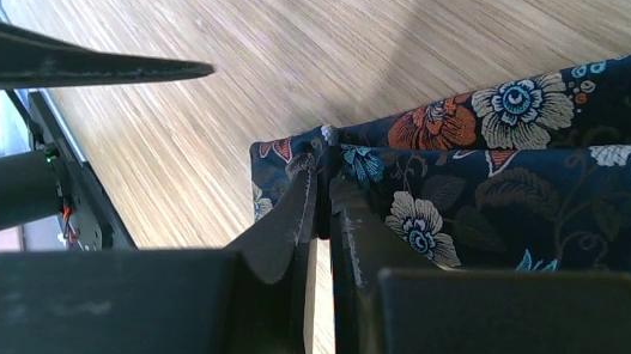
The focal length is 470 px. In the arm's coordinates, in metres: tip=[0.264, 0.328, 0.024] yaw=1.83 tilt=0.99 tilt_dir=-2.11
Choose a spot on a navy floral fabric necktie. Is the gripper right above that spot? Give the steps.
Navy floral fabric necktie: pixel (577, 168)
Going straight down, the gripper lands at: (351, 174)
Error right in the image ≈ 0.075 m
Error up in the image ≈ 0.025 m
Image right, in the arm's axes = (cos(yaw), sin(yaw)) = (cos(1.83), sin(1.83)) = (-0.256, 0.967)
Image up, in the arm's axes = (-sin(yaw), cos(yaw)) = (-0.967, -0.256)
Move = error right * image right + error up * image up = 0.075 * (-0.256, 0.967) + 0.025 * (-0.967, -0.256) = (-0.043, 0.066) m
New position = tip + move = (0.264, 0.328) + (-0.043, 0.066) = (0.221, 0.394) m
Distance to move = sqrt((-0.043)^2 + 0.066^2) = 0.079 m
Lined up (within 0.02 m)? 0.079 >= 0.02, so no
